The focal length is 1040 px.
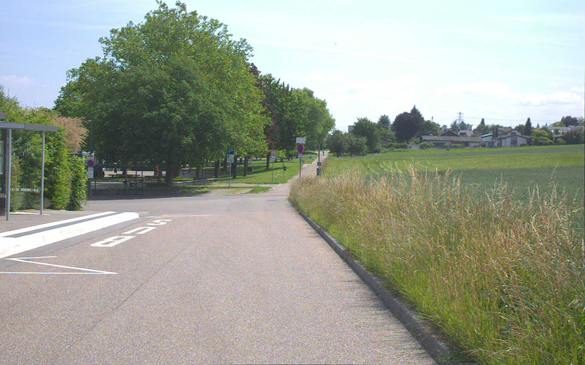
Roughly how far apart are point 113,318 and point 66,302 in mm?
1535

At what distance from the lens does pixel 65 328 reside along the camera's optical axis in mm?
9912

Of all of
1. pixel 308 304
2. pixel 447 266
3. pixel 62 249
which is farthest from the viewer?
pixel 62 249

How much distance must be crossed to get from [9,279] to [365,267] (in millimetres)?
5170

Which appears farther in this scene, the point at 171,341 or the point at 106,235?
the point at 106,235

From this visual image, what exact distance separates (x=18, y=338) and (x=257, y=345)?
2151mm

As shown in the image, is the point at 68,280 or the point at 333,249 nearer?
the point at 68,280

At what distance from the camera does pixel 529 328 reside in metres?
6.43

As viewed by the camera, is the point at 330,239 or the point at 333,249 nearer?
the point at 333,249

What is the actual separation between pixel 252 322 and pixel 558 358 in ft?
17.2

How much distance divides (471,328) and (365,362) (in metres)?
1.06

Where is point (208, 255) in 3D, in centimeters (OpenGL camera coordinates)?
(-151, -140, -1917)

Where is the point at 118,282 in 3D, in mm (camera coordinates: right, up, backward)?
(-2347, -1406, -14225)

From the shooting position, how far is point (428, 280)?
32.9ft

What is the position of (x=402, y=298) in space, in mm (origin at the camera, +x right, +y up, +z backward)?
(1216, -1304, -11393)

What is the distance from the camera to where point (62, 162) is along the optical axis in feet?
123

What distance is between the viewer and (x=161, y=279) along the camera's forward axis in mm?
14638

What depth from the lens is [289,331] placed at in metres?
9.76

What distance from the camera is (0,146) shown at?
2951cm

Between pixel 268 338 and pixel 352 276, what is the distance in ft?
19.0

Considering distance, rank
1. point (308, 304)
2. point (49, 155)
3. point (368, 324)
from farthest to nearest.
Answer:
point (49, 155) → point (308, 304) → point (368, 324)

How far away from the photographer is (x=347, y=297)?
12453mm

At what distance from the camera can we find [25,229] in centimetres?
2317
